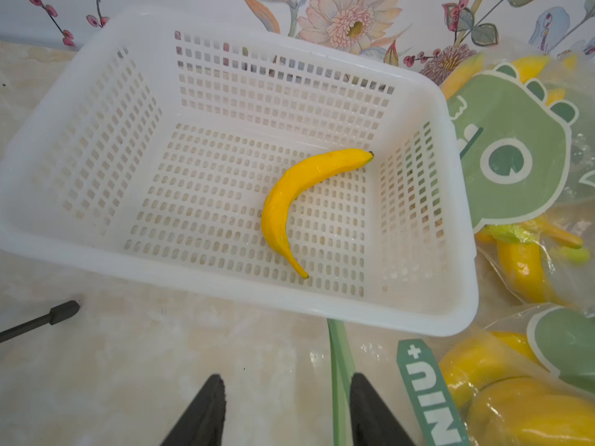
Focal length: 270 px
### How far is the single yellow banana at pixel (x=280, y=204) located from the white perforated plastic basket at pixel (x=196, y=281)?
5.4 inches

### Is the white perforated plastic basket's width bigger than 30 inches? Write 1 for yes and 0 for no.
0

